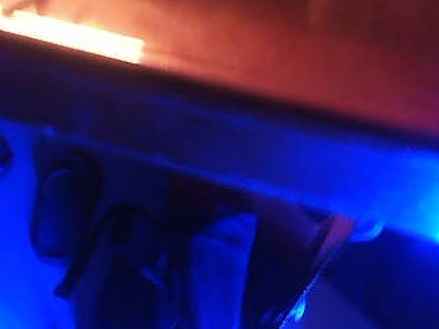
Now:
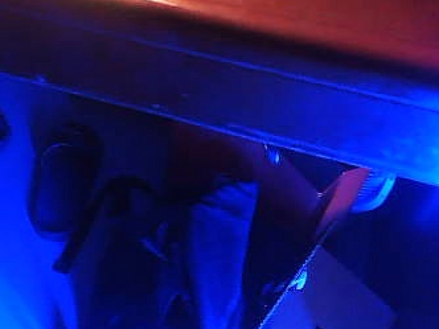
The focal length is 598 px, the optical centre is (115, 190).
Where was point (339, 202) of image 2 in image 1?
[336, 235]
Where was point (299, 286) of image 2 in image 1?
[297, 316]
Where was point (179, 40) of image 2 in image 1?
[180, 99]
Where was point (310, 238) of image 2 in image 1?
[308, 269]
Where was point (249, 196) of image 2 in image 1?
[248, 227]
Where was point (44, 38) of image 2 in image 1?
[54, 94]
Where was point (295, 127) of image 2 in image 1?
[290, 180]
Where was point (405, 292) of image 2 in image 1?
[402, 322]
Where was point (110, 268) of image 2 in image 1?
[111, 295]
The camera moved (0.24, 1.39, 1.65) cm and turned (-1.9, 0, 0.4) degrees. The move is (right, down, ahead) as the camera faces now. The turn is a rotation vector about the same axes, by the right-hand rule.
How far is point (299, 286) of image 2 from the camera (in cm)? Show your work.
In image 1: (297, 316)
Lens distortion: small
With the camera's turn undone = (297, 316) rotated by (1.9, 0, -0.4) degrees = (297, 294)
Parallax in y = 294 - 286 = 8 px, too small to triangulate
Depth by eye: about 79.5 cm
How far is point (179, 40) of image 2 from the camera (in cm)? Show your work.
In image 1: (180, 99)
Lens distortion: small
With the camera's turn undone = (180, 99) rotated by (1.9, 0, -0.4) degrees = (180, 78)
Parallax in y = 78 - 40 = 38 px
Pixels from centre = 78 - 190 = -112 px
Depth = (focal length * move down - pixels from centre * move ahead) / parallax = (598 * 1.39 - (-112) * 1.65) / 38 = (831.22 - (-184.8)) / 38 = 1016.02 / 38 = 26.7 cm
